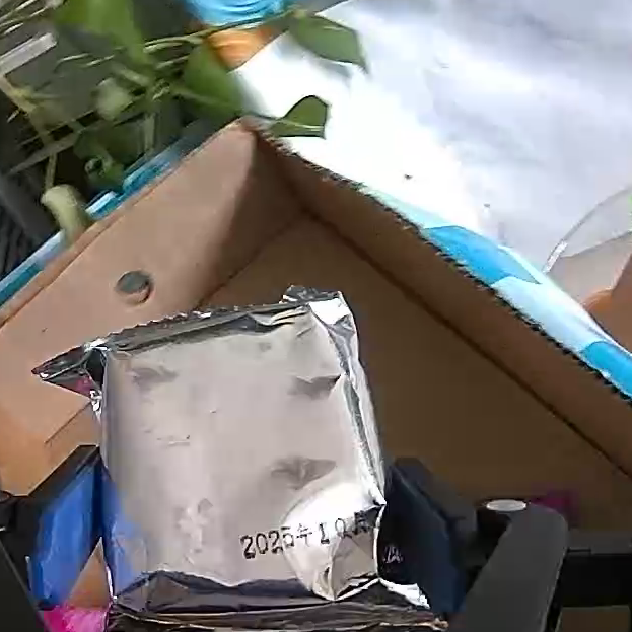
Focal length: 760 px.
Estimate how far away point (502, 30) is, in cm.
47.0
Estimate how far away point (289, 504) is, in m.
0.117
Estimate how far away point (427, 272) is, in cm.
29.8
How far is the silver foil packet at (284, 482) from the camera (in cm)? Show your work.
True size ≈ 4.8 cm
Edge pixels: (105, 532), (383, 456)
Apparent size = √((383 − 105)² + (532 − 456)²) = 288 px
Depth = focal length × true size ÷ apparent size = 760 × 4.8 ÷ 288 = 12.7 cm
